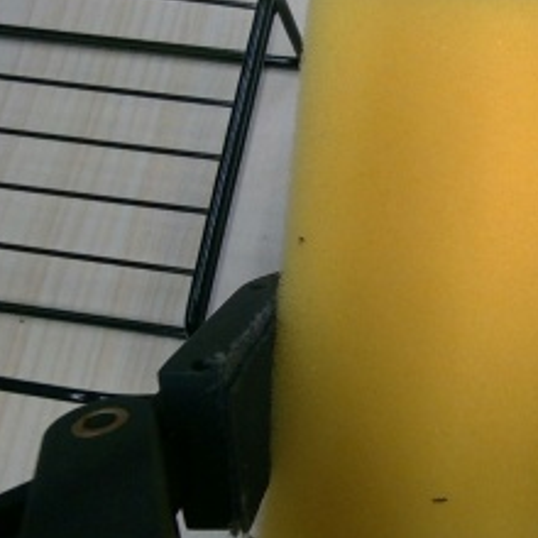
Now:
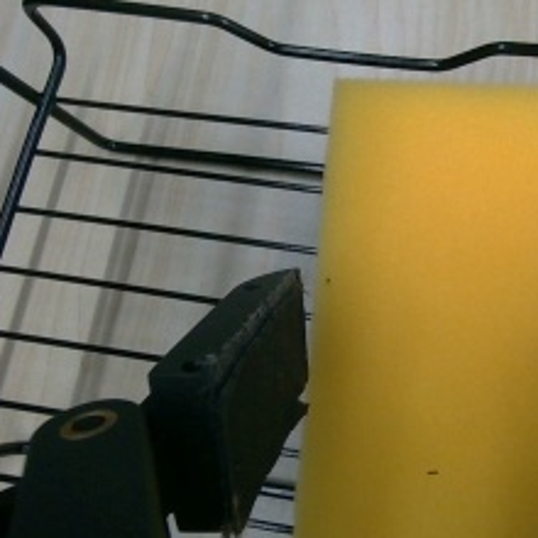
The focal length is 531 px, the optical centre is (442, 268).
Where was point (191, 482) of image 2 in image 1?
on the gripper
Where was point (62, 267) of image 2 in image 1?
out of view
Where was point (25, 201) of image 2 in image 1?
out of view
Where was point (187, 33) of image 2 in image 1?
out of view
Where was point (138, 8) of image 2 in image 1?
out of view
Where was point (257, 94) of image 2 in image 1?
out of view
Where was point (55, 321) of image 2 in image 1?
out of view
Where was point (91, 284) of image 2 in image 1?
out of view
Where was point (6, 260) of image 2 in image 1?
out of view
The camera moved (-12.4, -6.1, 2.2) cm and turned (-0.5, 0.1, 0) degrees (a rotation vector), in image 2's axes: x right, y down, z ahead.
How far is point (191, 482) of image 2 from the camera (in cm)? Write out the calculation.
Same point in image 1: it moves with the camera, so can't triangulate
Depth by eye ≈ 6.8 cm
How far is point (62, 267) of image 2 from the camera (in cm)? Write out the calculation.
Same point in image 1: out of view, so can't triangulate
Depth by eye ≈ 17.9 cm
